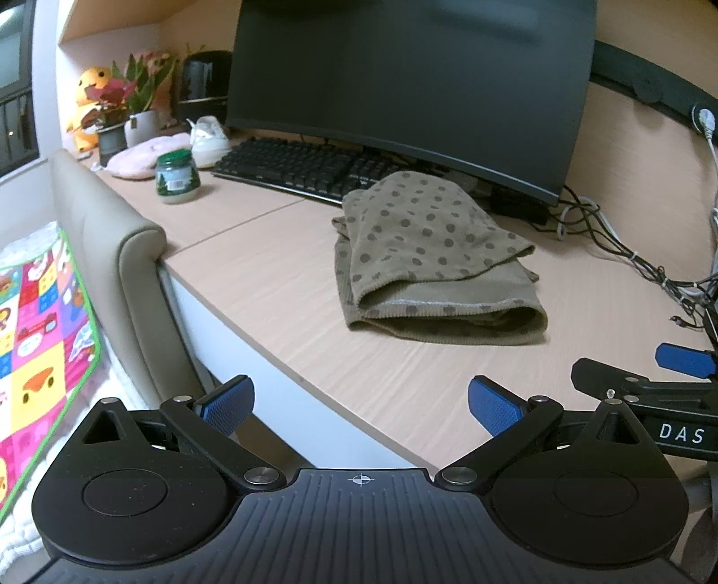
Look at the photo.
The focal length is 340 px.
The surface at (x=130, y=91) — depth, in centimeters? Roughly 67.8 centimeters.
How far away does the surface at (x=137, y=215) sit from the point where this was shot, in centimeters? Roughly 35.8 centimeters.
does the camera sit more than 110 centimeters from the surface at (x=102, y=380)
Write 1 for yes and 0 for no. 0
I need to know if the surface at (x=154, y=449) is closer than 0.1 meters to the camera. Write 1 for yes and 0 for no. 1
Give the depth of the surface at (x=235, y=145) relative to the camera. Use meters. Roughly 0.693 meters.
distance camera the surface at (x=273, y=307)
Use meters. Roughly 0.310 meters.
